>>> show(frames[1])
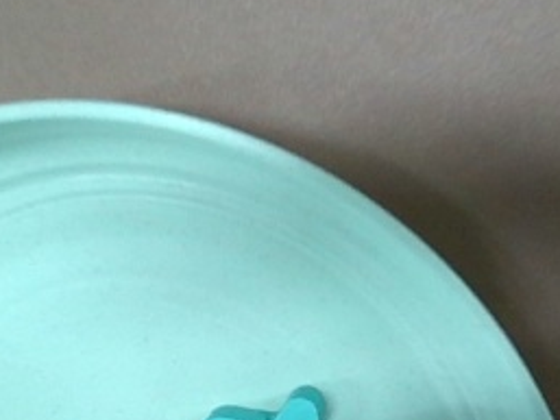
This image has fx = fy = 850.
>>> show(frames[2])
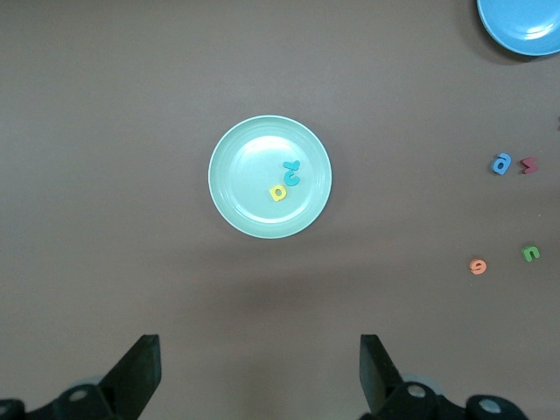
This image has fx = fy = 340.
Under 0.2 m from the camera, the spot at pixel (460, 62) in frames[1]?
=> yes
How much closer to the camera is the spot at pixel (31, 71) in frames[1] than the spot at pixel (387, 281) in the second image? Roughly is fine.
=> 0.40 m
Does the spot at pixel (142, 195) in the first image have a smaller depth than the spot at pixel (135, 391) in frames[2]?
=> no
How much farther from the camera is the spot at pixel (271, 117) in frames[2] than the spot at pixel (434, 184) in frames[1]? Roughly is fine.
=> 0.35 m
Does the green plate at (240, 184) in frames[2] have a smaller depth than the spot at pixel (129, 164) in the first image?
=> no
